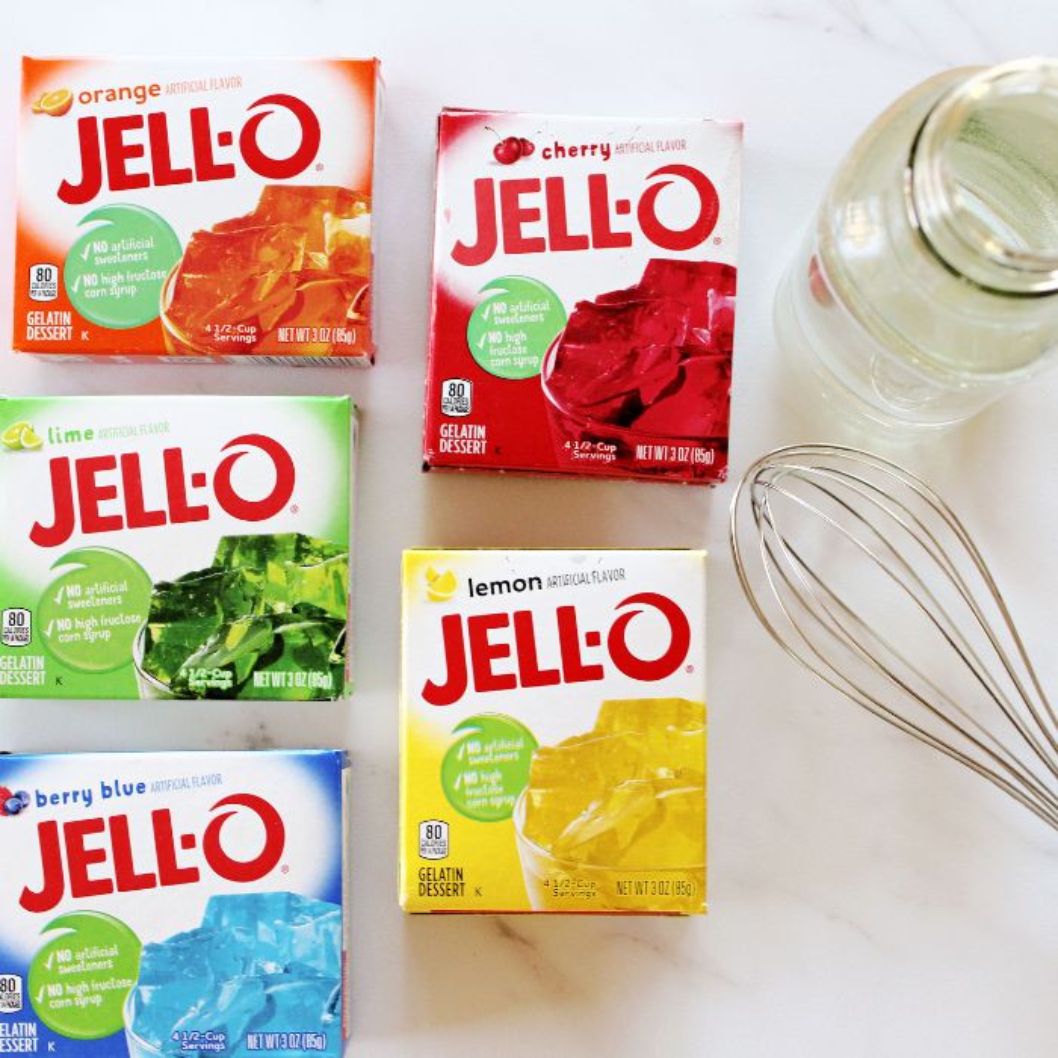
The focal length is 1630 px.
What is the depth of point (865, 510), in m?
0.39
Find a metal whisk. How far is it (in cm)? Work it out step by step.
Location: (894, 611)
Opposite edges: (757, 460), (1057, 829)
Size in the image = sqrt((1057 - 757)^2 + (829 - 460)^2) = 476 px
Physical size ≈ 11.2 cm
Distance from the camera = focal length * physical size / size in the image = 1630 * 11.2 / 476 = 38.4 cm
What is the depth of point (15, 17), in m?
0.39
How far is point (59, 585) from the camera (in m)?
0.36
